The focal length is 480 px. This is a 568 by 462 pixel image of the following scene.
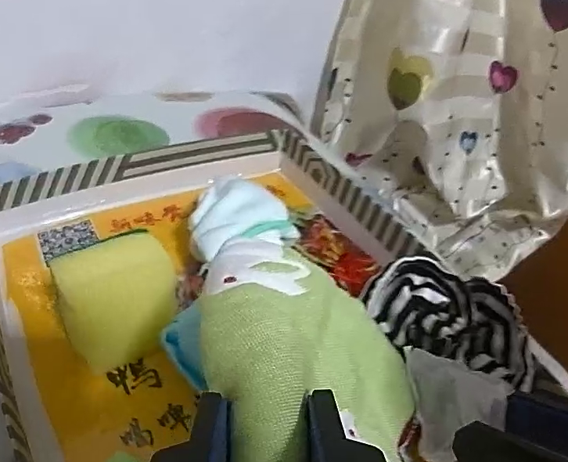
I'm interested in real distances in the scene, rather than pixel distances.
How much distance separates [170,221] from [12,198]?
106mm

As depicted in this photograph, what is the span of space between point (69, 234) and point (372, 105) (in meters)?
0.454

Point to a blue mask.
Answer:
(181, 345)

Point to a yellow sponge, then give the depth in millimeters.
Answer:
[114,298], 187 millimeters

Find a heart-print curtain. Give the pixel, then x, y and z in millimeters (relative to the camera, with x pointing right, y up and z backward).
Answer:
(501, 24), at (302, 293, -582)

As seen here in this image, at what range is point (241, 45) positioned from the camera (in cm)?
54.6

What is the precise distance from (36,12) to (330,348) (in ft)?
1.463

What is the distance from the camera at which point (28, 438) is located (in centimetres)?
16.7

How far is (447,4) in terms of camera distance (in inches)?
19.94

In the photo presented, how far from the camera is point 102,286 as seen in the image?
183mm

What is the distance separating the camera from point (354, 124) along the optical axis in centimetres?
66.6

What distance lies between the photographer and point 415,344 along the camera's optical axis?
197 millimetres

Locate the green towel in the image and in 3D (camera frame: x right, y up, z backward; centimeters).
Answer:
[298, 361], at (0.4, -3.4, -12.2)

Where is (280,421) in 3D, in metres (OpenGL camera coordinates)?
(-0.001, -0.044, -0.105)

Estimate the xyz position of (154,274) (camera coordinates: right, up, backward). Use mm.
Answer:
(-55, -18, -199)

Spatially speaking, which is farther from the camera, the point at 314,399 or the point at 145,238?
the point at 145,238

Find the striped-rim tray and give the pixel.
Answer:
(1,251)

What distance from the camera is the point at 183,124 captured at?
435mm

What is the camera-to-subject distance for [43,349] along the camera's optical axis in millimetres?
214

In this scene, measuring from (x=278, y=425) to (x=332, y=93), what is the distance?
590mm

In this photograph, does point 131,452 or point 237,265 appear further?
point 131,452
